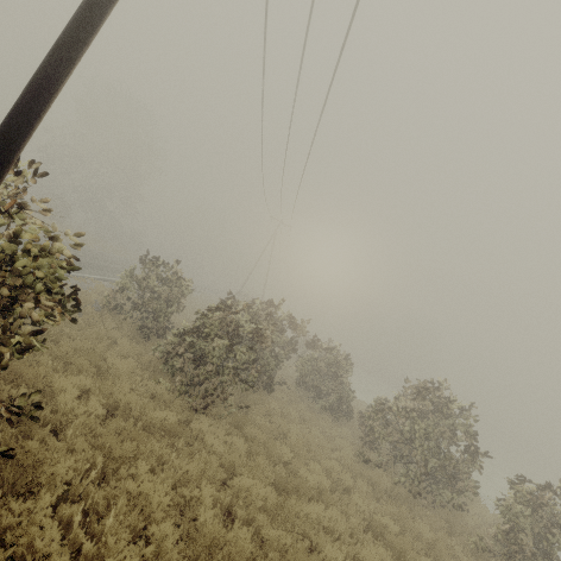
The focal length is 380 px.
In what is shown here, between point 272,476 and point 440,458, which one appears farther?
point 440,458

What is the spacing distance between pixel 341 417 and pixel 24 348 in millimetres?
15757

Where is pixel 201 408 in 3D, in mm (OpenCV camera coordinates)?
(-2046, 3195, 9875)

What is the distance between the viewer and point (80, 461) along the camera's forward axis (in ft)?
19.4

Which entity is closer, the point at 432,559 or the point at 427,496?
the point at 432,559

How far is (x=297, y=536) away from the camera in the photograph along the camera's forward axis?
704cm

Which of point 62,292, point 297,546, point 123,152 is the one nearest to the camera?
point 62,292

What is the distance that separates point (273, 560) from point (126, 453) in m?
2.77

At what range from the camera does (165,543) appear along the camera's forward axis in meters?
5.10

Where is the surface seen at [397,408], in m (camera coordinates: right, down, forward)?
(3.76, 4.10, 13.21)

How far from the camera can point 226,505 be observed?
700cm

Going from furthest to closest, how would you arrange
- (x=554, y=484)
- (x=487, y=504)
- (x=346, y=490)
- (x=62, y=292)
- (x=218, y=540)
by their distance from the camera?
(x=554, y=484)
(x=487, y=504)
(x=346, y=490)
(x=218, y=540)
(x=62, y=292)

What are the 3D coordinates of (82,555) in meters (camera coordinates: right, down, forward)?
(-2.28, 3.12, 4.52)

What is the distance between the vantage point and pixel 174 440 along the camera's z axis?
310 inches

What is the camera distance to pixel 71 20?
3314 millimetres

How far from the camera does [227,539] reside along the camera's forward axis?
569 centimetres

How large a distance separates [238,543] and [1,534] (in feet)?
9.56

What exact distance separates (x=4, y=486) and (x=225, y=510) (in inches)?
145

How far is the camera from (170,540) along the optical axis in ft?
16.7

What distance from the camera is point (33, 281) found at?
3.98 meters

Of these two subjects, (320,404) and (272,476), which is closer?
(272,476)

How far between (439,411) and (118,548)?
1073cm
